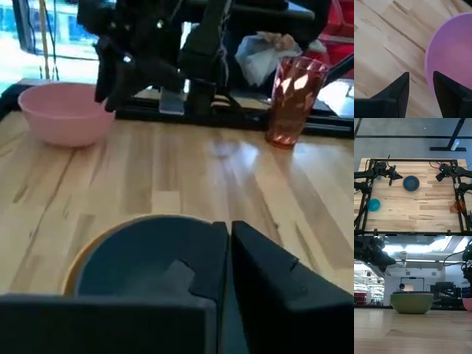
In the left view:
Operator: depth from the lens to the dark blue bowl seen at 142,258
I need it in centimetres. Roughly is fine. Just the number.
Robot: 28
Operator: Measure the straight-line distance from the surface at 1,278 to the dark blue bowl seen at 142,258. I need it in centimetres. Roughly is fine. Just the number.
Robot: 15
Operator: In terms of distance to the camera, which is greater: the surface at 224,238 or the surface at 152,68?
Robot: surface at 152,68
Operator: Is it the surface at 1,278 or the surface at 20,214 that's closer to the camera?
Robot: surface at 1,278
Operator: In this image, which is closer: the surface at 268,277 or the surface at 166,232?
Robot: surface at 268,277
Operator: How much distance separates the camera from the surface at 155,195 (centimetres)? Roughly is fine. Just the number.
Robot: 46
